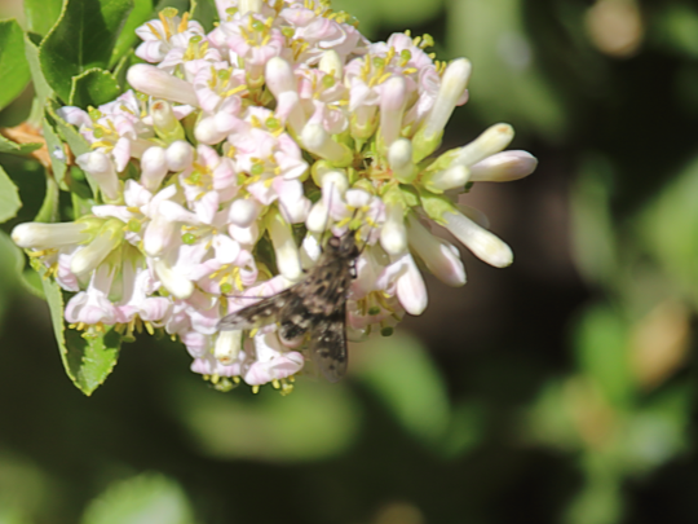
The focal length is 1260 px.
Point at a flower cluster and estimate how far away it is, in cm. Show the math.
Position in the image: (268, 177)
Edge pixels: (23, 247), (508, 127)
Span in the image = √((508 − 23)² + (247 − 127)²) = 500 px
True span ≈ 4.6 cm
Depth = focal length × true span / span in the image = 1260 × 4.6 / 500 = 11.6 cm
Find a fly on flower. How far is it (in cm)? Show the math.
Position in the image: (310, 308)
Edge pixels: (282, 342), (361, 247)
Span in the image = √((361 − 282)² + (342 − 247)²) = 124 px
True span ≈ 1.1 cm
Depth = focal length × true span / span in the image = 1260 × 1.1 / 124 = 11.2 cm
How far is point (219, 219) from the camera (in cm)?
11.3
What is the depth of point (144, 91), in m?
0.115
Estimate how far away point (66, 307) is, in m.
0.118
